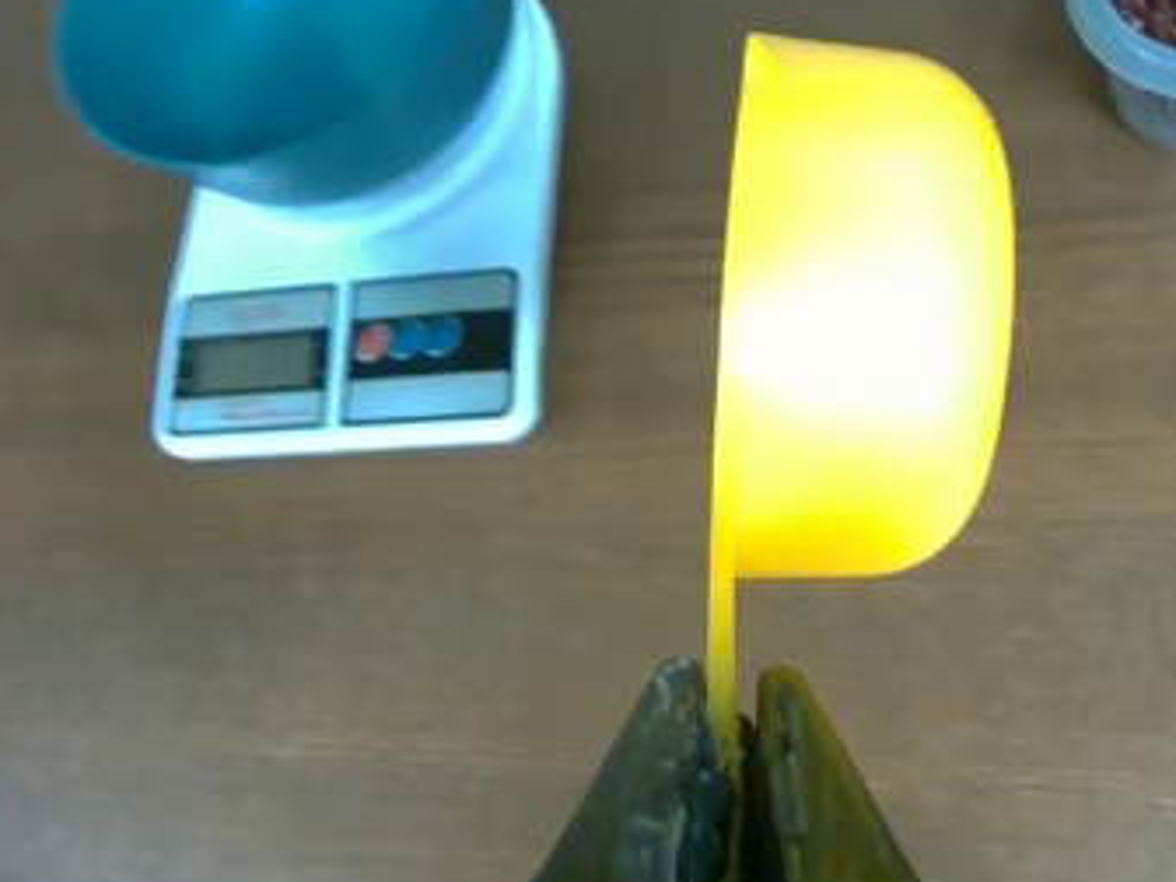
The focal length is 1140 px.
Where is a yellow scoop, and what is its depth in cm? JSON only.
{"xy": [873, 229], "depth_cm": 10.2}
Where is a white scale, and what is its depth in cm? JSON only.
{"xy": [358, 306], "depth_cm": 42.9}
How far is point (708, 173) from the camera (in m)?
0.45
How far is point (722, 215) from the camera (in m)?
0.44
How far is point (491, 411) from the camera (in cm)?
40.6
